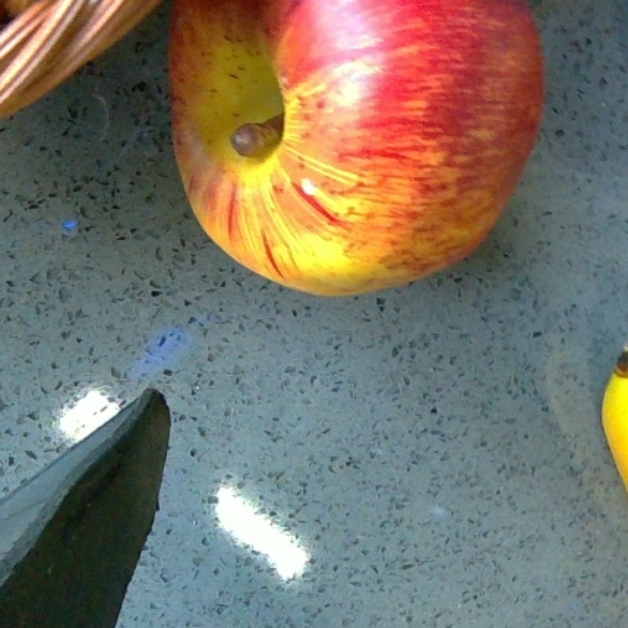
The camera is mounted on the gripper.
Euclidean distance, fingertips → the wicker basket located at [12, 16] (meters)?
0.081 metres.
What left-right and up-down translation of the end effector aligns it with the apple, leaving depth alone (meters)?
Left 0.008 metres / up 0.050 metres.
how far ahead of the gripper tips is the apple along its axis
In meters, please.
0.008 metres.
